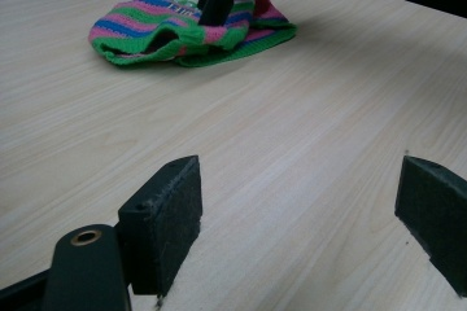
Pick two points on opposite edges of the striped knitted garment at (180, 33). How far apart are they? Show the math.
Real size ≈ 21.7 cm
Opposite edges: (90, 33), (293, 33)
Apparent size = 293 - 90 = 203 px
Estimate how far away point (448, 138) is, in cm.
22.9
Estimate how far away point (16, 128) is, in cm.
21.3
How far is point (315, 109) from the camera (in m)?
0.245
